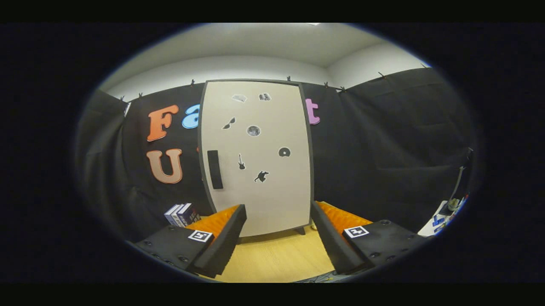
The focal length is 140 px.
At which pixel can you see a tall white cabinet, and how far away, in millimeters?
(257, 157), 333 millimeters

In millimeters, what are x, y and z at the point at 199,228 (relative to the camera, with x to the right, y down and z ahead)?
(-61, 64, 86)

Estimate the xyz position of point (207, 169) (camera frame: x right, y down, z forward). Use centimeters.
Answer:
(-16.3, 2.9, 30.1)

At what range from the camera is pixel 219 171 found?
12.05 inches

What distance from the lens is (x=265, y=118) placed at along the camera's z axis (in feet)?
1.100

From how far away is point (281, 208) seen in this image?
1.188 feet

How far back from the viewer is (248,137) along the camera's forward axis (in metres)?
0.325

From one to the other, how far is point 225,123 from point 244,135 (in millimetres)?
57

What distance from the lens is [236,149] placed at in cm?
31.8

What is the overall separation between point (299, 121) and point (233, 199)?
290mm

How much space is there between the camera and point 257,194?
1.115 ft

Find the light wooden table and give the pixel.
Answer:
(276, 257)

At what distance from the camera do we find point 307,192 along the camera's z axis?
0.379 m

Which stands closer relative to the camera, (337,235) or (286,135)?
(337,235)

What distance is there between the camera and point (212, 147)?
30.2cm

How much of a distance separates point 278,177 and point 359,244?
299 mm

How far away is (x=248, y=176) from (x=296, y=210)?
0.592 ft

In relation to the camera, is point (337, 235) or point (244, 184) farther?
point (244, 184)

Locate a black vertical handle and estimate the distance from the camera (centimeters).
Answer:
[215,169], 30.4 centimeters
